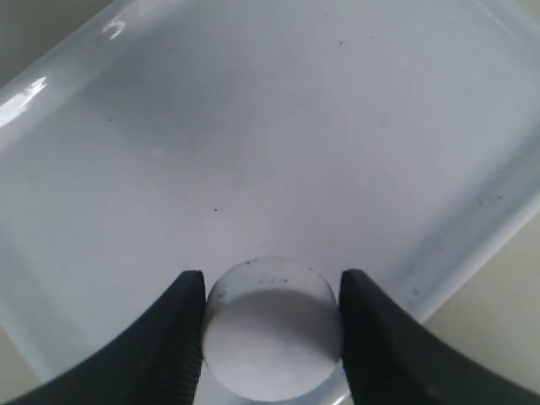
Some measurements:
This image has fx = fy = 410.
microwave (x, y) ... not found
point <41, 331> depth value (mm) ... 172
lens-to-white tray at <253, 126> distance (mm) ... 183
